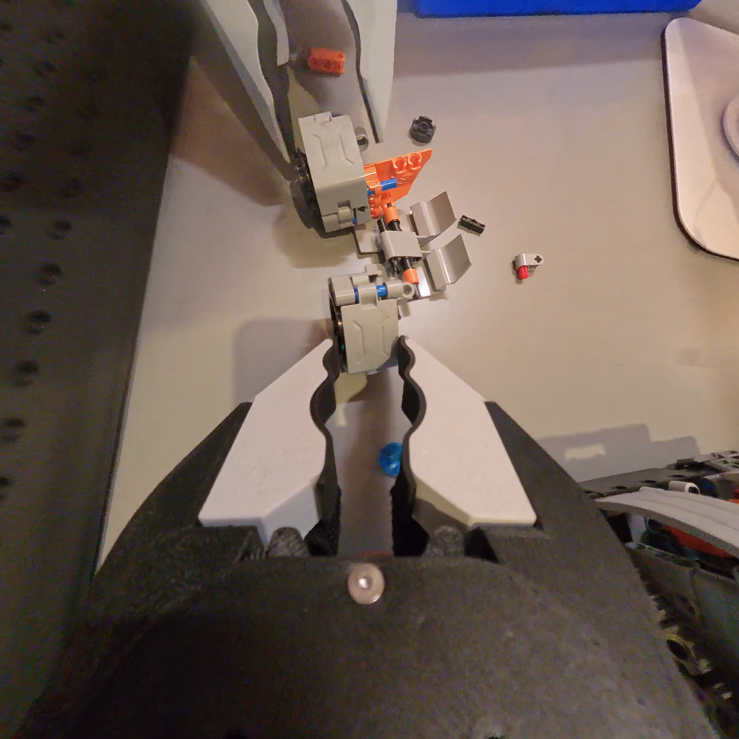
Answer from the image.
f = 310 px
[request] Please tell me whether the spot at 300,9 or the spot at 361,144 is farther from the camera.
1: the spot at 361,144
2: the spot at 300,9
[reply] 2
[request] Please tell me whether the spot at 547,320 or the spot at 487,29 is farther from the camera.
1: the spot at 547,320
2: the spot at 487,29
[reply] 2
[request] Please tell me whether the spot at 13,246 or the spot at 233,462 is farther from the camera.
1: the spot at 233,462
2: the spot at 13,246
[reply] 2
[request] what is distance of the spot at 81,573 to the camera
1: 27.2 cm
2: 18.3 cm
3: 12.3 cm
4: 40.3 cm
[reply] 3
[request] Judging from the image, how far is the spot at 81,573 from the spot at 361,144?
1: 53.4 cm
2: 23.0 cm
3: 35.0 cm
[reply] 2
